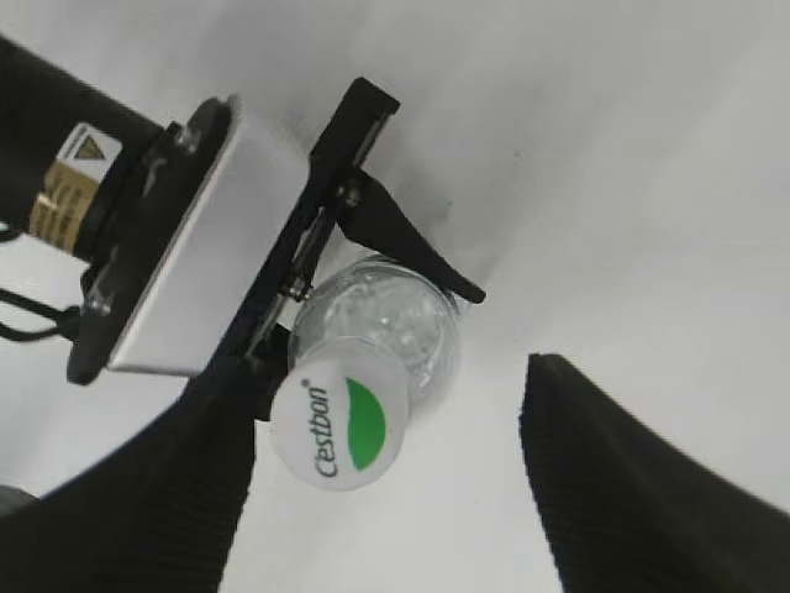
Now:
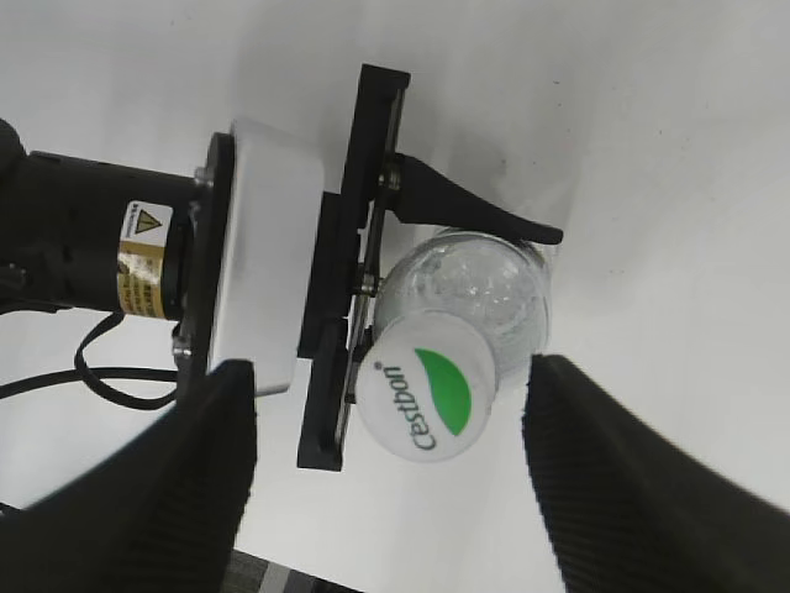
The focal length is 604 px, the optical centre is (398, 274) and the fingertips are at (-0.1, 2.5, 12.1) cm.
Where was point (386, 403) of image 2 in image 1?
[301, 421]
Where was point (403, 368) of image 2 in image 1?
[328, 393]
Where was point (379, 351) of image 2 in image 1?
[309, 369]
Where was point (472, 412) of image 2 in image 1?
[381, 452]
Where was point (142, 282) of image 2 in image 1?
[63, 210]
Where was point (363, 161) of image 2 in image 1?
[331, 168]
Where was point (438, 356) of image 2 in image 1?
[365, 390]
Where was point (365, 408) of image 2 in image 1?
[278, 420]
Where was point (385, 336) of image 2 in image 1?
[315, 354]
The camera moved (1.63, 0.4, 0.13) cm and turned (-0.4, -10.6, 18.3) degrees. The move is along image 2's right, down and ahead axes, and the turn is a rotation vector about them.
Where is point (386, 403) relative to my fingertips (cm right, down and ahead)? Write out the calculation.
Match in image 1: (301, 421)
Lens distortion: small
Corrected for the turn = (301, 421) rotated by (0.4, 10.6, -18.3) degrees = (462, 421)
Parallax in x = 462 - 386 = 76 px
Pixels from centre = 462 - 398 = 64 px
Depth = (focal length × move right - pixels from centre × move ahead) / parallax = (604 × 1.63 - 64 × 0.13) / 76 = (984.52 - 8.32) / 76 = 976.2 / 76 = 12.8 cm
Right of the camera = (x - centre x) × depth / focal length = (386 - 398) × 12.8 / 604 = -0.3 cm
Down from the camera = (y - centre y) × depth / focal length = (403 - 274) × 12.8 / 604 = 2.7 cm
From the fingertips = (right, down, depth) - fingertips = (-0.3, 2.7, 12.8) - (-0.1, 2.5, 12.1) = (-0.2, 0.2, 0.7) cm
Would closing now pinch that exact spot? maybe
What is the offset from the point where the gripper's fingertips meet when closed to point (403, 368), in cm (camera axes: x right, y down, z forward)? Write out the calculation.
Match in image 1: (328, 393)
Lens distortion: small
Corrected for the turn = (328, 393) rotated by (0.4, 10.6, -18.3) degrees = (479, 387)
Parallax in x = 479 - 403 = 76 px
Pixels from centre = 479 - 398 = 81 px
Depth = (focal length × move right - pixels from centre × move ahead) / parallax = (604 × 1.63 - 81 × 0.13) / 76 = (984.52 - 10.53) / 76 = 973.99 / 76 = 12.8 cm
Right of the camera = (x - centre x) × depth / focal length = (403 - 398) × 12.8 / 604 = 0.1 cm
Down from the camera = (y - centre y) × depth / focal length = (368 - 274) × 12.8 / 604 = 2.0 cm
From the fingertips = (right, down, depth) - fingertips = (0.1, 2.0, 12.8) - (-0.1, 2.5, 12.1) = (0.2, -0.5, 0.7) cm
Would closing now pinch that exact spot? maybe
